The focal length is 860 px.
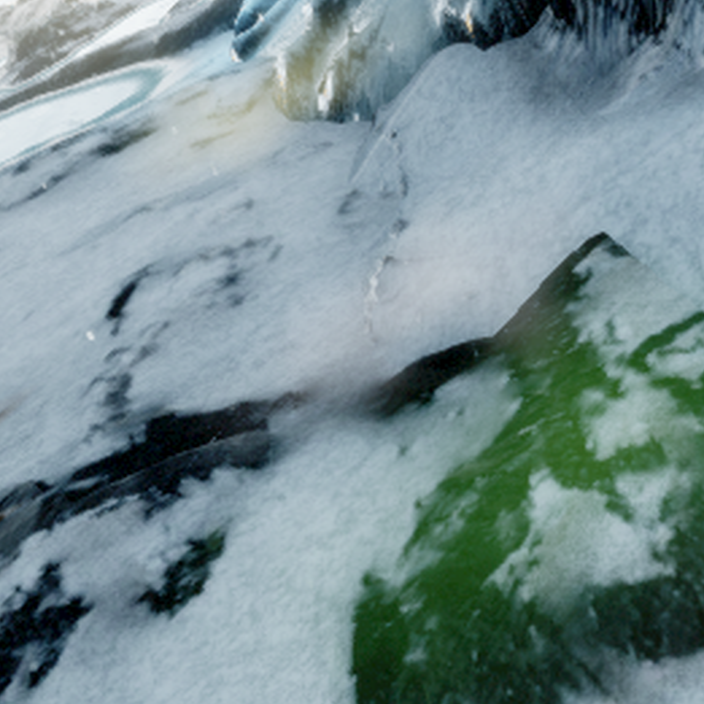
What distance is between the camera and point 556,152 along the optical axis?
5.71 m

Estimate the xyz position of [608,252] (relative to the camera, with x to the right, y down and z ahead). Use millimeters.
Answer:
(1298, -538, 4407)

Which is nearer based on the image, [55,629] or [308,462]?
[55,629]

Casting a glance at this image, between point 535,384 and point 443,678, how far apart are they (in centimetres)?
134

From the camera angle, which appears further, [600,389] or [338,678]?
[600,389]

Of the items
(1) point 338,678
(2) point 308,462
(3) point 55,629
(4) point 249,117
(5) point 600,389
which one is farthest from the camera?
(4) point 249,117

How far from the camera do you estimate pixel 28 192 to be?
1246cm

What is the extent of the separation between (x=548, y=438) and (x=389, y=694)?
1151 mm

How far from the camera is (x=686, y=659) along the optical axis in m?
2.97

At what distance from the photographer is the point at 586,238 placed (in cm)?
463

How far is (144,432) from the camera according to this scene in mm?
5619

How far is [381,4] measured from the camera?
901 centimetres

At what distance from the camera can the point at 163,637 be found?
4.05 meters

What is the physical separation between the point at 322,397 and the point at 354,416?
436 mm

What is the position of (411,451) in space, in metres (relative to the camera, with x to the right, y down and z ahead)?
(0.27, 0.43, 4.26)

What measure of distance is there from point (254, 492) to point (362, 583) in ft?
3.18

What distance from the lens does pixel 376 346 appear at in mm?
5494

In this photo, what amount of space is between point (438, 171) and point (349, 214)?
2.84 ft

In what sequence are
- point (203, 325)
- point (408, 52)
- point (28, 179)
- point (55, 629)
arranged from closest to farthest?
point (55, 629), point (203, 325), point (408, 52), point (28, 179)

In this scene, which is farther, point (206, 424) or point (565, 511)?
point (206, 424)

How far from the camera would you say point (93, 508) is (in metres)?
4.80

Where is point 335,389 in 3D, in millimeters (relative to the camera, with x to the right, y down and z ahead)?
(-103, 176, 5218)

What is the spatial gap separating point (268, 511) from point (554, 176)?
2703 mm
